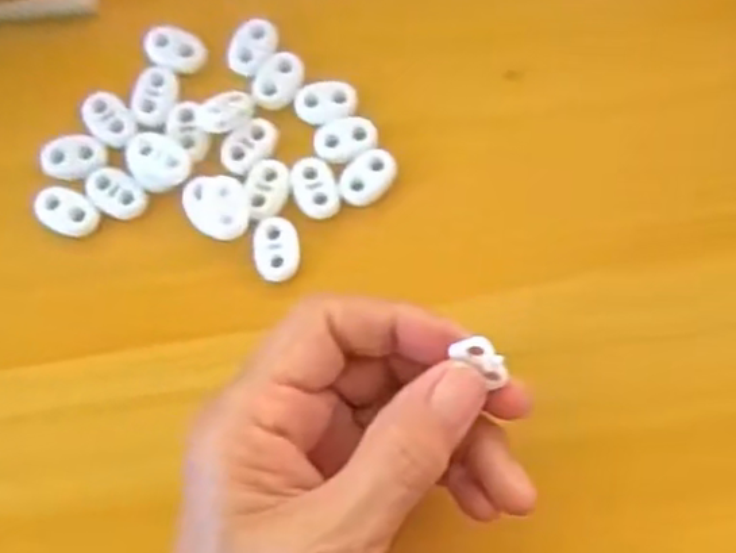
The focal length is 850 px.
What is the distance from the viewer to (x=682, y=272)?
296 mm

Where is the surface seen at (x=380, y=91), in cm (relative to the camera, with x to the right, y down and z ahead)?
(0.6, -6.7, 31.9)

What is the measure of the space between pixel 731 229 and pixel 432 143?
111 mm

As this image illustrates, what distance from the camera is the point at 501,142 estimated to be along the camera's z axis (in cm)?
31.0

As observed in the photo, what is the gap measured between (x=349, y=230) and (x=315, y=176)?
0.023m

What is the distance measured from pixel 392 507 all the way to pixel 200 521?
0.165 feet

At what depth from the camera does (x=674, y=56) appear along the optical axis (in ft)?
1.022

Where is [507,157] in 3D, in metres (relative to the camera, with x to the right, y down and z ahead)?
(0.052, -0.043, 0.309)

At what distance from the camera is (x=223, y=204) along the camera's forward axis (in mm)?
299

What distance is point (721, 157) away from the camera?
0.299 metres

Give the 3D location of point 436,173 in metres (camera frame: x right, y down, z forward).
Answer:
(0.026, -0.037, 0.309)

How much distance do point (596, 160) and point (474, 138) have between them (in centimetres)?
4.5

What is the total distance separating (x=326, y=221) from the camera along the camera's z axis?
1.002 feet

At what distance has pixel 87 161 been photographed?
0.315 metres

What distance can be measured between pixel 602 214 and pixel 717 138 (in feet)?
0.164

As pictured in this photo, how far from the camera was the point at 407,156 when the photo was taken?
1.014 ft

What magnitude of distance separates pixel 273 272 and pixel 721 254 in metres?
0.159

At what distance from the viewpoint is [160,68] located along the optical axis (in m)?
0.323
